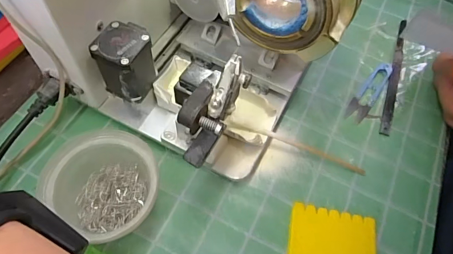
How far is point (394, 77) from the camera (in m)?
0.43
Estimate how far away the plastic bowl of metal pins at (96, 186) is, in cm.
31.3
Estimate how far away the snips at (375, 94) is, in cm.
41.6
